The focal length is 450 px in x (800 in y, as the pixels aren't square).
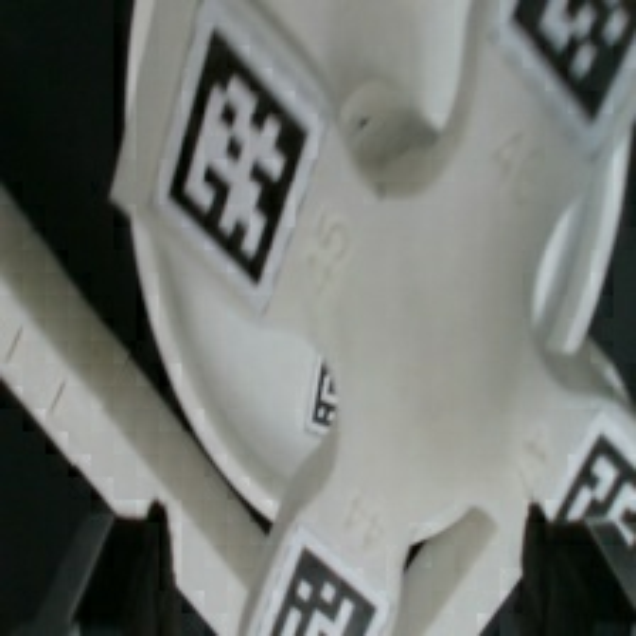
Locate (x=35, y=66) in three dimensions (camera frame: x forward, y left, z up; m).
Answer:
(0.189, 0.121, 0.058)

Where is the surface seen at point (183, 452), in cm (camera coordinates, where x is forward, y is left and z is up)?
(21.7, 6.7, -3.8)

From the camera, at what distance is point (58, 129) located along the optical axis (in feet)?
0.637

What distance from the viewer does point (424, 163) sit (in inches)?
3.71

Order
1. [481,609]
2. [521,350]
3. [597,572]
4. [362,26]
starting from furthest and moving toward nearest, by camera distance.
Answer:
[481,609]
[362,26]
[521,350]
[597,572]

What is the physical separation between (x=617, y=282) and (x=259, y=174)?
197 millimetres

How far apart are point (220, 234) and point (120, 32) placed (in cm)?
12.9

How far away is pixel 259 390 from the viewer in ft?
0.717

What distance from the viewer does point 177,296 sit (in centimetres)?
20.7

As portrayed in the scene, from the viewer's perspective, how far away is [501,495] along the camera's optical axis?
0.341ft

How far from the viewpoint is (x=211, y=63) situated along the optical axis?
82 millimetres

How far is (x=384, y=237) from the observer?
9.1 centimetres

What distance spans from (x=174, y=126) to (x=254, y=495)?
153 mm

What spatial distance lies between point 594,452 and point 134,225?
17.6 cm

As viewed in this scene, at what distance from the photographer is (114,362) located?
208 mm

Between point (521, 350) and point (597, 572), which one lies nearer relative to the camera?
point (597, 572)

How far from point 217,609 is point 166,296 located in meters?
0.089

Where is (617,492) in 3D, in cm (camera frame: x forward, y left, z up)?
(10.4, -6.8, -2.3)

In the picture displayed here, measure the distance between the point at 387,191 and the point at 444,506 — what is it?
44 mm

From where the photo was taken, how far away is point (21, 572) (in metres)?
0.238

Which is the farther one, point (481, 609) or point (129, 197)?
point (481, 609)

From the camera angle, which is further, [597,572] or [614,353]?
[614,353]

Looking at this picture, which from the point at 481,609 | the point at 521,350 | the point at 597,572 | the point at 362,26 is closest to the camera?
the point at 597,572
